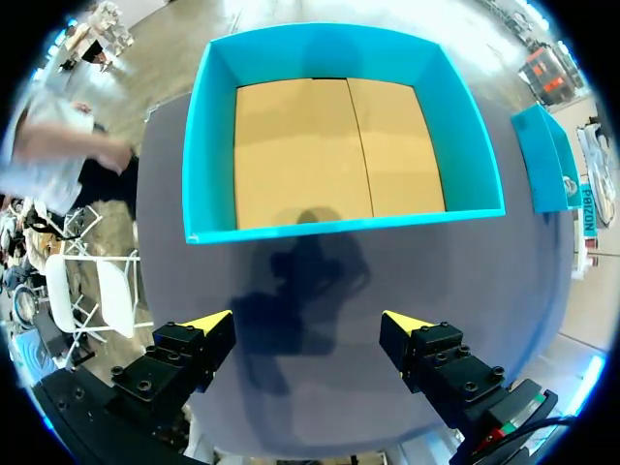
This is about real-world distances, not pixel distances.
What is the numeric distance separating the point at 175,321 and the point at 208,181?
0.933 feet

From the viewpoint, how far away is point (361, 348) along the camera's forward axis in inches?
12.32

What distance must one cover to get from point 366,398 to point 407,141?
1.664 feet

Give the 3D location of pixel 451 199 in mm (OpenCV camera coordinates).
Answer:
(247, -66, 286)

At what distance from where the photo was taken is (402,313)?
31.2 centimetres

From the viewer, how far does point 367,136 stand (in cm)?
30.6

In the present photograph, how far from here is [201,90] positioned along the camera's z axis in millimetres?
174

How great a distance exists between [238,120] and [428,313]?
0.486 metres

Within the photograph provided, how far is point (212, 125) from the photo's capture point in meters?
0.218

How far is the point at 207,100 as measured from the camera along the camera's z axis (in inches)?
7.69

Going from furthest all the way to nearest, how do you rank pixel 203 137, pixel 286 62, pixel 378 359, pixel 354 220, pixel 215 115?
pixel 378 359
pixel 286 62
pixel 215 115
pixel 203 137
pixel 354 220

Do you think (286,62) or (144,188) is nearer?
(286,62)

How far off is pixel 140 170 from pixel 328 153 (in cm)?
38.3

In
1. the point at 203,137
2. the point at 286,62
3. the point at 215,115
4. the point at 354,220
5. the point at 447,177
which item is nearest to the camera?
the point at 354,220

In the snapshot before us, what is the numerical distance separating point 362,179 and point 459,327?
14.41 inches

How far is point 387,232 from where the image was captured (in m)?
0.310

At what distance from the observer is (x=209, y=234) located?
0.172 m

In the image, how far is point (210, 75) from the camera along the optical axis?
0.189 metres

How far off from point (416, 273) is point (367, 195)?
0.514 ft

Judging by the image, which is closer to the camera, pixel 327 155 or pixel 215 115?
pixel 215 115

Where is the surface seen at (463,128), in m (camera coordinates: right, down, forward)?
(0.234, -0.164, 0.209)

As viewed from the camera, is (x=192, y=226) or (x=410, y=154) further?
(x=410, y=154)

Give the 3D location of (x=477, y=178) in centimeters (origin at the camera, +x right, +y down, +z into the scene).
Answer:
(24.2, -8.4, 21.1)
